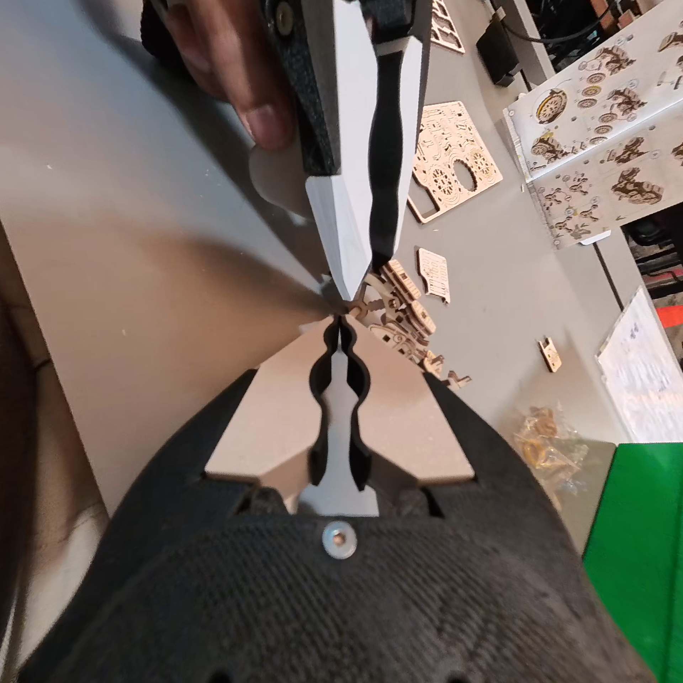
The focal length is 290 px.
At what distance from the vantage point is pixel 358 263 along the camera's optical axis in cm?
13.0

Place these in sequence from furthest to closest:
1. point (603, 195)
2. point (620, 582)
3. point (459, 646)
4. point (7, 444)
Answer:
point (603, 195), point (620, 582), point (7, 444), point (459, 646)

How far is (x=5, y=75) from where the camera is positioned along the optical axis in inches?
4.30

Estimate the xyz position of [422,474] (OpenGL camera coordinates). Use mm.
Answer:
(18, -30, -64)

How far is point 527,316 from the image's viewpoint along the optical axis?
27.1 cm

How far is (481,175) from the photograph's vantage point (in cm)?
28.4

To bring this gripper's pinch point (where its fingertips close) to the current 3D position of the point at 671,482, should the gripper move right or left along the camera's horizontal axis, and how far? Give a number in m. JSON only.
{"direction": "right", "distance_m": 0.276}

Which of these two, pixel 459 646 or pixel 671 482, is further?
pixel 671 482

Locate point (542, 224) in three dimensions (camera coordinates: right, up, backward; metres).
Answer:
(0.236, 0.137, -0.336)

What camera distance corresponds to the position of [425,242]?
0.719 ft

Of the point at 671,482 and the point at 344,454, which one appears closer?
the point at 344,454

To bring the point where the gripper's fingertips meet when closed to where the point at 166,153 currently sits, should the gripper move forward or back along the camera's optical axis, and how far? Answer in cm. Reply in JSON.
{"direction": "back", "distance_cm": 1.9}

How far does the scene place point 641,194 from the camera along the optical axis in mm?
289

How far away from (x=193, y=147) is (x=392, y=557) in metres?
0.181

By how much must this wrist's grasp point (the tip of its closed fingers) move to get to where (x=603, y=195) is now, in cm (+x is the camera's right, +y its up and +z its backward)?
(27.9, 14.1, -15.2)

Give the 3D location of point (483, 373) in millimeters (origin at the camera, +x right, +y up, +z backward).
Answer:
(108, -24, -218)

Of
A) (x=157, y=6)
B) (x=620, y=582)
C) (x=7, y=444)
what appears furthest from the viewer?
(x=620, y=582)

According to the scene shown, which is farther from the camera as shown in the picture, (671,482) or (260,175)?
(671,482)

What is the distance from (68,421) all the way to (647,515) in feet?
1.242

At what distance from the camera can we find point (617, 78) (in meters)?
0.275

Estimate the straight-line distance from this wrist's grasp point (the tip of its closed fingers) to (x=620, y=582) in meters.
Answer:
0.269

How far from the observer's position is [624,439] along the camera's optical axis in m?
0.319

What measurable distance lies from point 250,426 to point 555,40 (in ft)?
2.223

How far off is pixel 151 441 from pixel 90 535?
0.033 m

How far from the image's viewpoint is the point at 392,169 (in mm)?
130

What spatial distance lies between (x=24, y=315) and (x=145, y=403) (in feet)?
0.165

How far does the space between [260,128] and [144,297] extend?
79 millimetres
